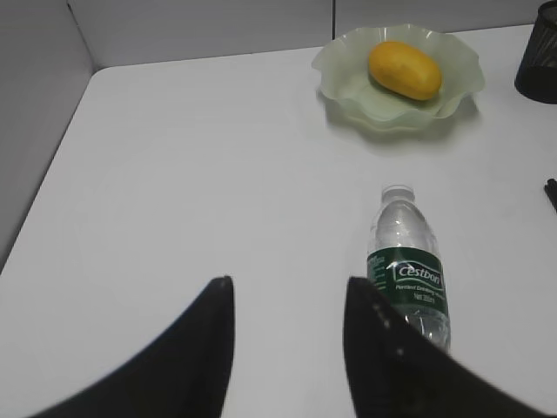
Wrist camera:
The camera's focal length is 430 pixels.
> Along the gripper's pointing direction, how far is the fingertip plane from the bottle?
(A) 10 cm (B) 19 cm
(B)
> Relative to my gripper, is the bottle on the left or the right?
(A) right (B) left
(A)
